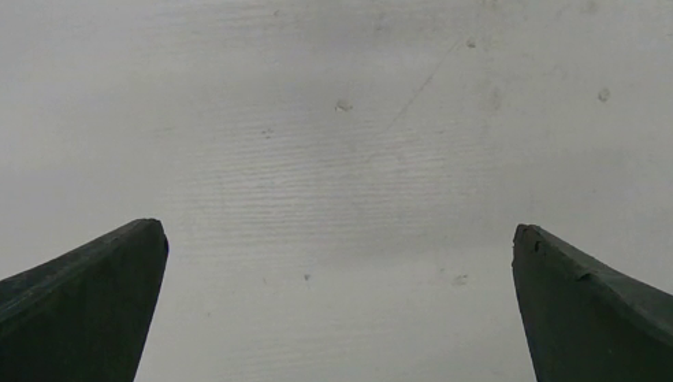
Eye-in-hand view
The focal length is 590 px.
Prompt: Estimate the distance between the camera and the surface at (313, 358).
Options: 537 mm | 232 mm | 353 mm | 152 mm
Response: 353 mm

Prompt: Camera-to-surface at (182, 23) range?
Options: 1093 mm | 701 mm | 288 mm | 450 mm
Response: 288 mm

Prompt: Find the distance between the surface at (157, 206) and the camera.
Options: 319 mm | 205 mm | 497 mm
Response: 319 mm

Prompt: For this image, is the surface at (472, 292) less than 500 mm away from the camera?
Options: Yes | No
Response: Yes

Prompt: In this picture, how far from the camera is the surface at (370, 295)?
Options: 340 mm | 167 mm | 1403 mm | 690 mm
Response: 340 mm

Prompt: Looking at this photo, what's the depth of the surface at (278, 330)?
Options: 670 mm | 346 mm
Response: 346 mm

